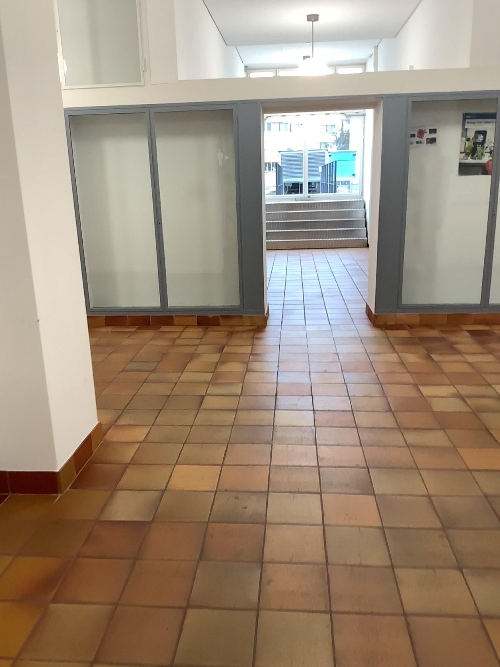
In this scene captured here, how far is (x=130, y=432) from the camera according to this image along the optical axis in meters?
3.33

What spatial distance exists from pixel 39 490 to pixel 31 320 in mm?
848

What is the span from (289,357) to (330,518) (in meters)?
2.32

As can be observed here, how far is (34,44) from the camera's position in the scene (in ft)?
8.03

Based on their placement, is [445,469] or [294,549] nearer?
[294,549]

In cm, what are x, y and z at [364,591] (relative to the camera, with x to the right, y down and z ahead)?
(42, 97, 202)

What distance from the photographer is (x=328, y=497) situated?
2.62 m

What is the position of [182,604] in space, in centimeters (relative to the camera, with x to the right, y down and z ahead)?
(-24, 99, 198)

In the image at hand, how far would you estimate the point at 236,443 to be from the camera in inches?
125

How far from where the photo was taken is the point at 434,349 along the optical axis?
483 cm

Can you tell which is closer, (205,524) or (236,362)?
(205,524)

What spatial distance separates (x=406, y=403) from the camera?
3676 mm

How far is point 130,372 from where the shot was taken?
4.42 meters

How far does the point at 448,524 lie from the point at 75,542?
5.23ft

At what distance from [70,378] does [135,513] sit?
771 mm

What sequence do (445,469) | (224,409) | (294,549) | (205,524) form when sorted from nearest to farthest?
(294,549), (205,524), (445,469), (224,409)

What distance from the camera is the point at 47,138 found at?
2.57 meters

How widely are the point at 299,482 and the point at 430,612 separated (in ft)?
3.10

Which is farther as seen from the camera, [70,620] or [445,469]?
[445,469]

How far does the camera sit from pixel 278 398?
3.83 meters

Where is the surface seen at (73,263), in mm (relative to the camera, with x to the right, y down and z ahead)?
(-904, -323, 2844)

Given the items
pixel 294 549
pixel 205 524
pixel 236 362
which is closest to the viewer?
pixel 294 549

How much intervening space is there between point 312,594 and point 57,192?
6.92 feet
